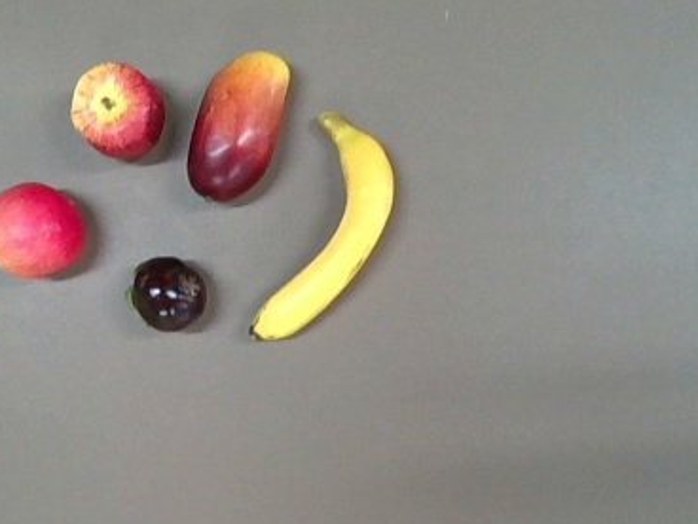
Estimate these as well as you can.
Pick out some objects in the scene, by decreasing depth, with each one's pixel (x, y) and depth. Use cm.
1. yellow banana: [367, 168]; 57.4 cm
2. red mango: [238, 118]; 55.6 cm
3. red apple: [118, 109]; 55.6 cm

